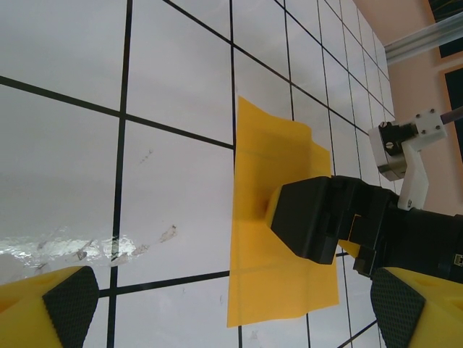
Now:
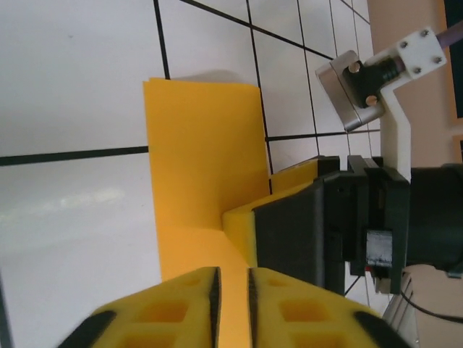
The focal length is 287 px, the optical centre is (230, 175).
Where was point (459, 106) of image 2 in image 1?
out of view
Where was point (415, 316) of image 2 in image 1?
out of view
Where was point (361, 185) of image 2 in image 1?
moved
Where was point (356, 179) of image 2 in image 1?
moved
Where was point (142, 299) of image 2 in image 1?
on the gripper
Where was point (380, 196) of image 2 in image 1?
moved
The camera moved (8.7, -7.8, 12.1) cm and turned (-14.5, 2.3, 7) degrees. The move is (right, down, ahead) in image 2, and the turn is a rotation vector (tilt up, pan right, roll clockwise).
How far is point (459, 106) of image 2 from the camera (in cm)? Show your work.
Same point in image 1: out of view, so can't triangulate
Depth ≈ 51.5 cm
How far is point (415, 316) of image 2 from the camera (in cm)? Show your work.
Same point in image 1: out of view, so can't triangulate
Depth ≈ 62.1 cm
